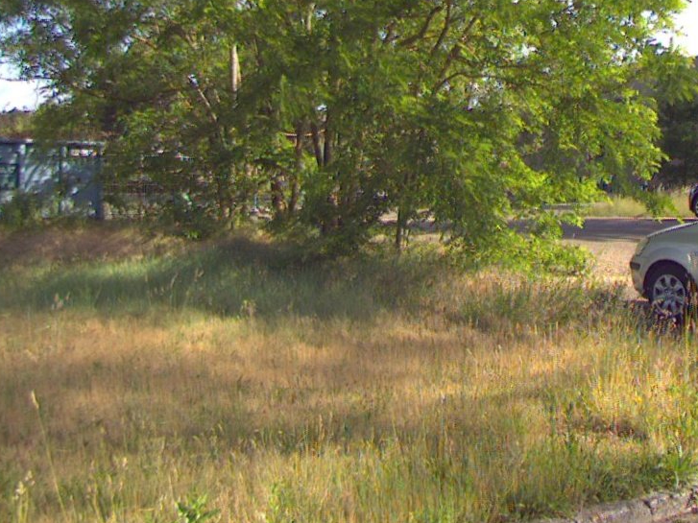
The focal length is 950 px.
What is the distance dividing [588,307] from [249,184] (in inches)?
321

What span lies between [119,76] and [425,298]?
943cm

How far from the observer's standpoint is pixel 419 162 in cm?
915

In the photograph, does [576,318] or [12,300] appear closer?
[576,318]

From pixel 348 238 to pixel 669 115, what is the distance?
4681 centimetres

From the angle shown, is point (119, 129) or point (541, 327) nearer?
point (541, 327)

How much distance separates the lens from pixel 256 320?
8.69 m

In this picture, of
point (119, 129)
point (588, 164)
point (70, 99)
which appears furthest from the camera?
point (119, 129)

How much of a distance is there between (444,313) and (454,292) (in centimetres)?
76

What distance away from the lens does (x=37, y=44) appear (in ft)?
48.0

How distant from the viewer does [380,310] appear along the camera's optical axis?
8923 millimetres

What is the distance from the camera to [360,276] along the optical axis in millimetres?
10066

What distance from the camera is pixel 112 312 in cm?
882

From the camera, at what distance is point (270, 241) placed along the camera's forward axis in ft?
38.1

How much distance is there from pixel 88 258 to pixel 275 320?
357 centimetres

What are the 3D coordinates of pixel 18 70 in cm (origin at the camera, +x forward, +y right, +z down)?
(1303, -452, -253)

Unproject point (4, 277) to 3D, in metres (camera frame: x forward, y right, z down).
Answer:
(10.35, -3.66, 0.15)

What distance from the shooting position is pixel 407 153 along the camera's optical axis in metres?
9.20

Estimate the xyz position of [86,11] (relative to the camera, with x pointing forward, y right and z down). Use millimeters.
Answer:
(13641, -3804, -3496)

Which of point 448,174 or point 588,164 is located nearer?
point 448,174

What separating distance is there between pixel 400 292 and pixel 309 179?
5.37ft

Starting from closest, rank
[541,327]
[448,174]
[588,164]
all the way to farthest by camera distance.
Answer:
[541,327]
[448,174]
[588,164]

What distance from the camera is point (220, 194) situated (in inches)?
512
